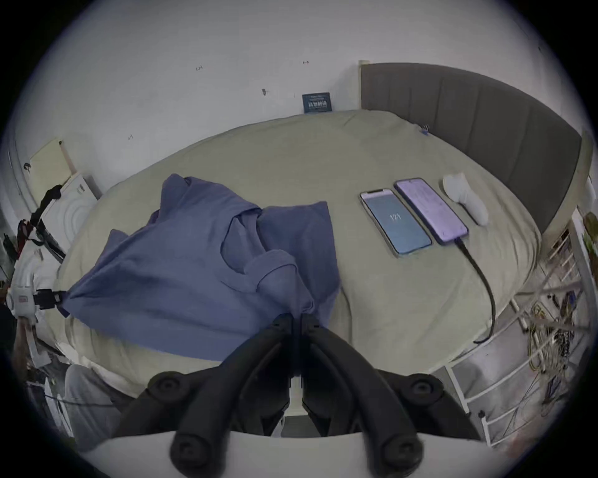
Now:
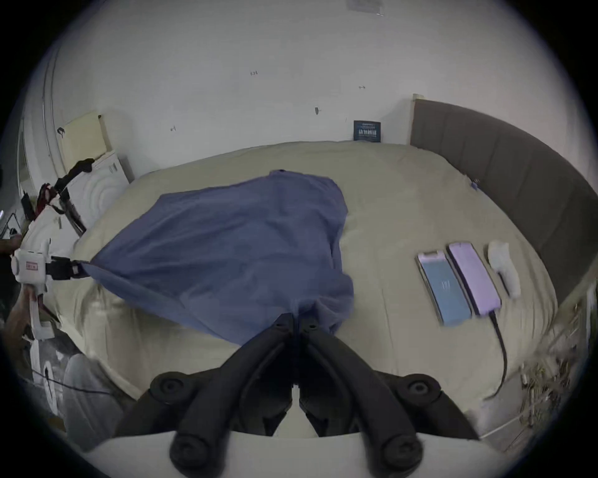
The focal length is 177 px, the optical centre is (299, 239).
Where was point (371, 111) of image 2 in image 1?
[319, 83]
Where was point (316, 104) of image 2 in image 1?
[263, 85]
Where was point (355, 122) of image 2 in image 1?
[304, 96]
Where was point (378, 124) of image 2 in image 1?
[327, 94]
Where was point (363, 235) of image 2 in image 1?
[303, 187]
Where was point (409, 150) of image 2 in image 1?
[359, 112]
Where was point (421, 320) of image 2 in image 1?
[369, 251]
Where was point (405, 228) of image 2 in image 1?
[347, 174]
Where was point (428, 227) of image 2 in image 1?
[372, 170]
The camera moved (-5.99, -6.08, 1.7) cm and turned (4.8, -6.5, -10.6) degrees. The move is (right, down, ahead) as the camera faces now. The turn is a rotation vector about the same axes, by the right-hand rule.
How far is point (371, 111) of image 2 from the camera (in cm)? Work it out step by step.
Same point in image 1: (319, 83)
Lens distortion: too large to triangulate
Depth ~ 82.4 cm
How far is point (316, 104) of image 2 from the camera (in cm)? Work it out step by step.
Same point in image 1: (263, 85)
Lens distortion: too large to triangulate
Depth ~ 82.5 cm
